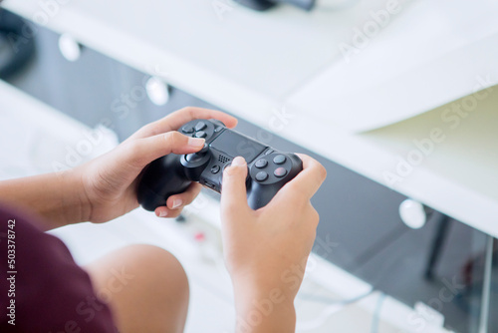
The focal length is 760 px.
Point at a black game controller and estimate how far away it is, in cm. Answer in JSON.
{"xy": [213, 166], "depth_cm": 70.4}
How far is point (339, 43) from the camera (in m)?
0.81
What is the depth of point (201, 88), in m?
0.80
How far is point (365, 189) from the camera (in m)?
0.83
